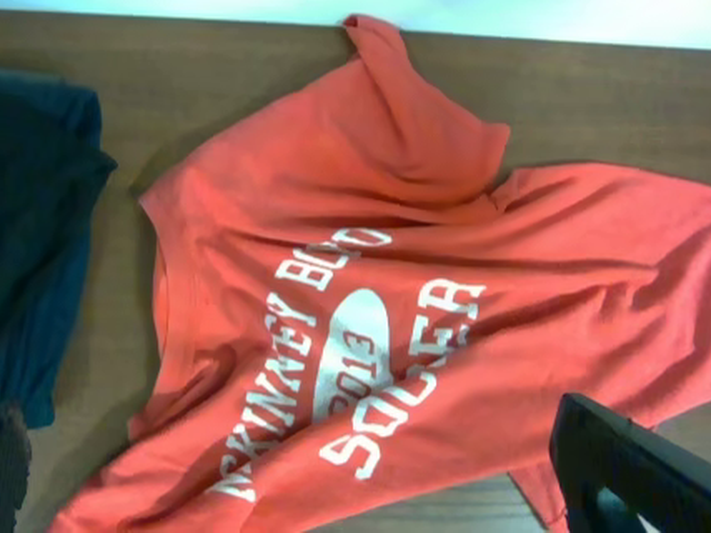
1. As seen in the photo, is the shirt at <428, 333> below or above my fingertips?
The shirt at <428, 333> appears above the fingertips in the photo.
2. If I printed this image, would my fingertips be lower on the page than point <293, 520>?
No.
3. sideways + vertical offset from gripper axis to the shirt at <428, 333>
You'd move 108 millimetres right and 194 millimetres down.
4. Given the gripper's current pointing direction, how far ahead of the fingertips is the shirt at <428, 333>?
Around 289 millimetres to go.
